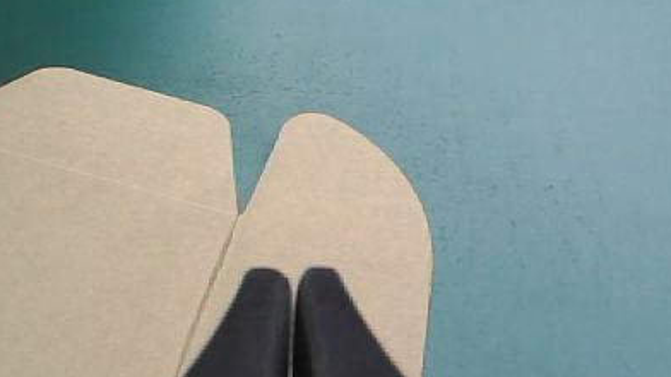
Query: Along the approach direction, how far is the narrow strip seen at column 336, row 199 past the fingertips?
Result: around 304 mm
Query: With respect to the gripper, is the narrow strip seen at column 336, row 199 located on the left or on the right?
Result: right
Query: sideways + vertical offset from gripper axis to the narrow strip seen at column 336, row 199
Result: right 27 mm and down 135 mm
